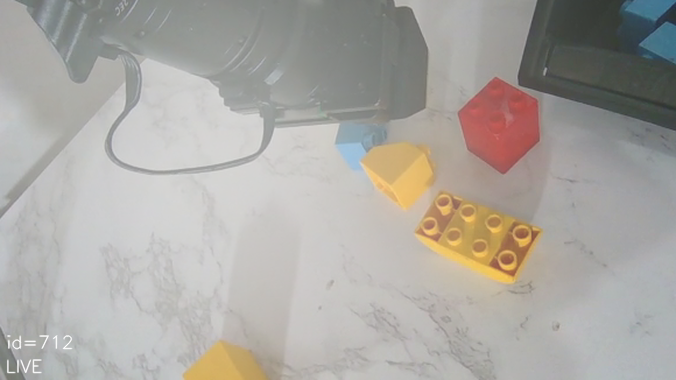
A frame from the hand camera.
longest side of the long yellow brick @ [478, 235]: 6.2 centimeters
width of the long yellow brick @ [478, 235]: 3.4 centimeters
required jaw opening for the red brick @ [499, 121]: 4.8 centimeters
